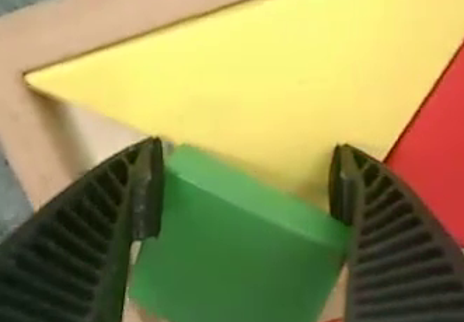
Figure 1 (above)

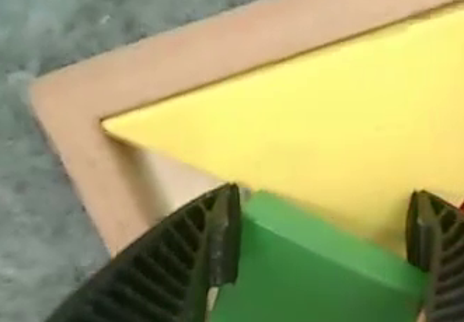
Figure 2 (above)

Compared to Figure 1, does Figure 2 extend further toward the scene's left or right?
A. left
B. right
A
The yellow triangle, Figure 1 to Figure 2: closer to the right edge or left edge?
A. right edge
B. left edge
A
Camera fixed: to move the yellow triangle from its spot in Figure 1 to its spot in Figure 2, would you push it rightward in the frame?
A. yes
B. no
A
